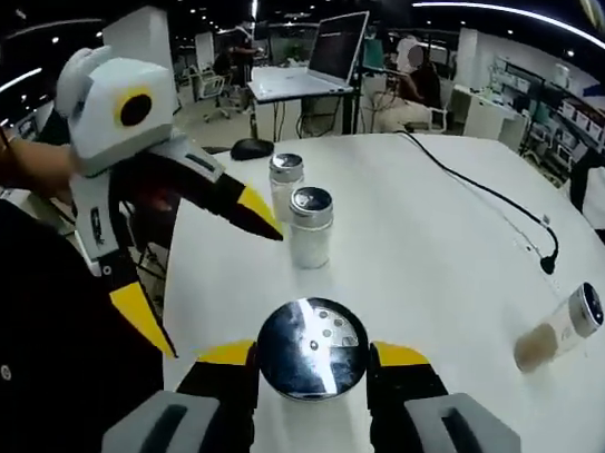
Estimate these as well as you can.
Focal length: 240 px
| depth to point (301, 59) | 2470 millimeters. |
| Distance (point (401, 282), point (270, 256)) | 168 millimeters. |
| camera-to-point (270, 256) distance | 298 millimeters. |
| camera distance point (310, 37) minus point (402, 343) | 3402 millimeters. |
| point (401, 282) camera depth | 261 millimeters. |
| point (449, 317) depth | 219 millimeters. |
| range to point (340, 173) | 448 millimeters. |
